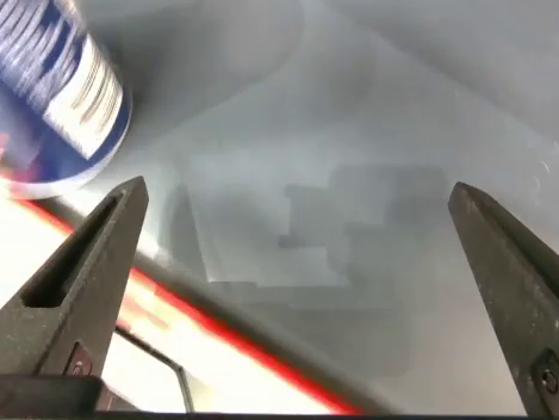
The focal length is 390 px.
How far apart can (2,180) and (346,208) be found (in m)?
0.129

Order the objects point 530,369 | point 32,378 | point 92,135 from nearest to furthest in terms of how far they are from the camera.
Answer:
point 32,378, point 530,369, point 92,135

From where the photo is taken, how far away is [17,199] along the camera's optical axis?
15.5 centimetres

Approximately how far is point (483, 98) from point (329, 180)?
0.292 ft

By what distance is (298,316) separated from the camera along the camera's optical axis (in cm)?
15.2

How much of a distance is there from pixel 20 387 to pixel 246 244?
100 millimetres

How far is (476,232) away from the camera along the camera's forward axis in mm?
113

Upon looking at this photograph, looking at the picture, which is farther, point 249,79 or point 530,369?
point 249,79

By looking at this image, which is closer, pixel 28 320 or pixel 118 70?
pixel 28 320

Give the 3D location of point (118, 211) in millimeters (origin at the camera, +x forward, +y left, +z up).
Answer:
(109, 45, -1)

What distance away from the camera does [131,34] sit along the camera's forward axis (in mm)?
174

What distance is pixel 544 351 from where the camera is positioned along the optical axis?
0.084 m

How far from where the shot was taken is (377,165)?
0.174m

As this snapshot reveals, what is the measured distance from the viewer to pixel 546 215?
0.179 meters

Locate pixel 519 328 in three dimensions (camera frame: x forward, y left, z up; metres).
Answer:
(0.093, -0.056, -0.028)

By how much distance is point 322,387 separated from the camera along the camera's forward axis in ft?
0.490

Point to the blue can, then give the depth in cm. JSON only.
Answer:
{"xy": [43, 78], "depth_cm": 11.4}
